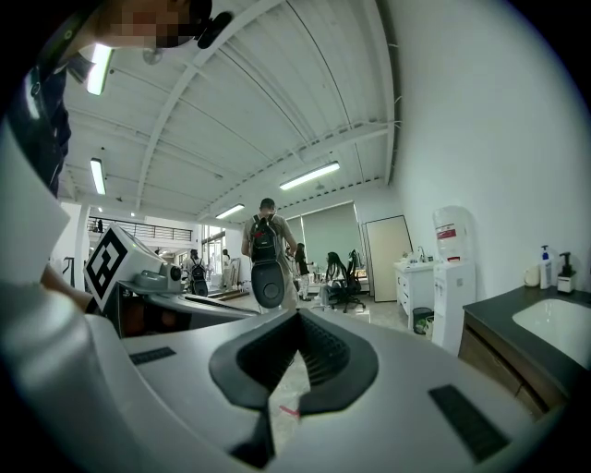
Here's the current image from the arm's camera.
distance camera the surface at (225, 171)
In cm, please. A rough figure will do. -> 248 centimeters
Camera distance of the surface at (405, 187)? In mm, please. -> 2188 millimeters
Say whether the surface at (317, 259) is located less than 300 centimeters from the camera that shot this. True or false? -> False
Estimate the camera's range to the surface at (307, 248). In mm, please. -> 4496 millimeters
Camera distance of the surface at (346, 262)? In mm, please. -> 3815 millimeters
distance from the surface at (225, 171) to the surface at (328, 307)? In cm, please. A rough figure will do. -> 366 centimeters
